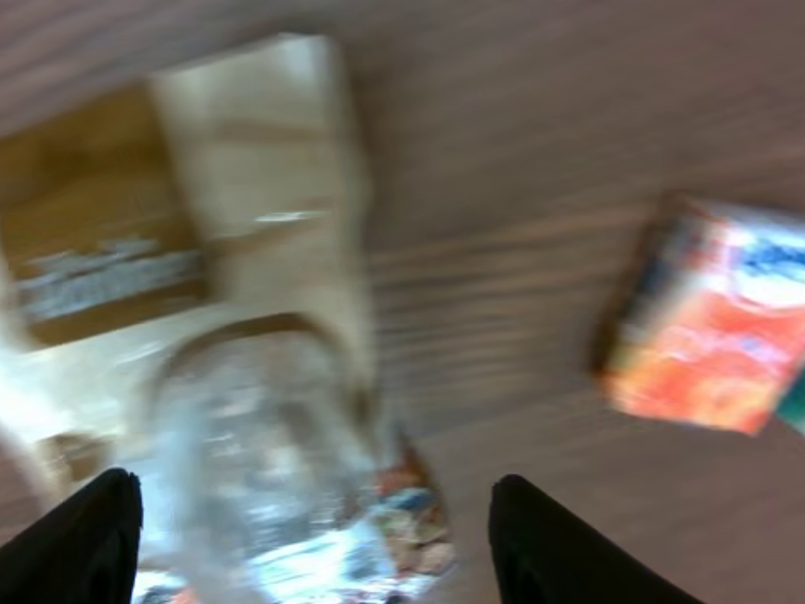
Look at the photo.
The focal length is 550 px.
Operator: How do I reposition the tool tip sideways and up or down so it's aimed at the orange Kleenex tissue pack?
Robot: 13.0 cm to the right / 0.9 cm up
Operator: Compute the depth of the orange Kleenex tissue pack in camera coordinates.
Robot: 16.8 cm
